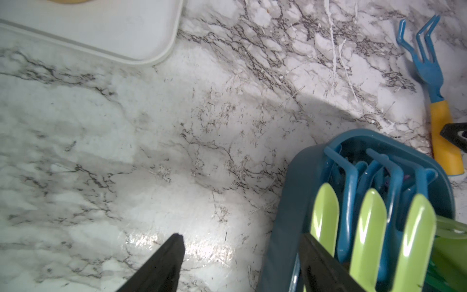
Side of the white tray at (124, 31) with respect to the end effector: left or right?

Left.

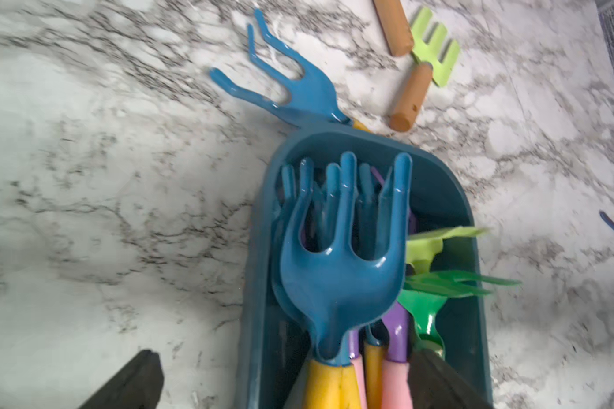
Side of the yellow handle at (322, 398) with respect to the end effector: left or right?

Right.

